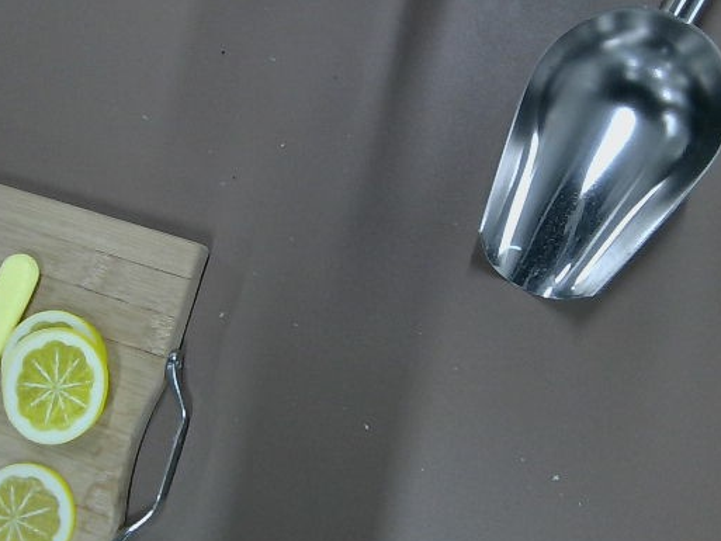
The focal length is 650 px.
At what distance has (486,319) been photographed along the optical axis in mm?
357

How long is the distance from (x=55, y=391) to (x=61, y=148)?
0.149 m

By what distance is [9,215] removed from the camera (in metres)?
0.377

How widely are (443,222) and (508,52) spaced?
0.105 m

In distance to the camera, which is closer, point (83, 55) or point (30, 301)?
point (30, 301)

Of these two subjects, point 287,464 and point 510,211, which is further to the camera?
point 287,464

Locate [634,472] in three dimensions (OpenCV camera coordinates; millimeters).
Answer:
(144, 107, 341)

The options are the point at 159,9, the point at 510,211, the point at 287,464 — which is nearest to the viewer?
the point at 510,211

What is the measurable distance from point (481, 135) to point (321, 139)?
3.63 inches

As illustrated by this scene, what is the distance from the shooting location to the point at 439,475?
0.353 metres

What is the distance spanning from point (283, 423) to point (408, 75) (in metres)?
0.212

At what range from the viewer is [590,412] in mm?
347

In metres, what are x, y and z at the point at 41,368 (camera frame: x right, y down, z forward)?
(-0.171, 0.053, 0.349)

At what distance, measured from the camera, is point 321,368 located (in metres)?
0.365

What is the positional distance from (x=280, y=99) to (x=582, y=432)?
253 mm

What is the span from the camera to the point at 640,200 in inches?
12.88

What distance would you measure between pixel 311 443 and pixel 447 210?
5.96 inches

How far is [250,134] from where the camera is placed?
383 millimetres

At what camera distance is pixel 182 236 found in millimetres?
382

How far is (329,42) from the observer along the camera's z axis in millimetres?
383

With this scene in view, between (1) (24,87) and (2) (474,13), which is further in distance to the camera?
(1) (24,87)

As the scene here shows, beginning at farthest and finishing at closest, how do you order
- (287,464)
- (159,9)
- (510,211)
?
(159,9)
(287,464)
(510,211)

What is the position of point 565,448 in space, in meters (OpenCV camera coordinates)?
(0.110, 0.095, 0.346)
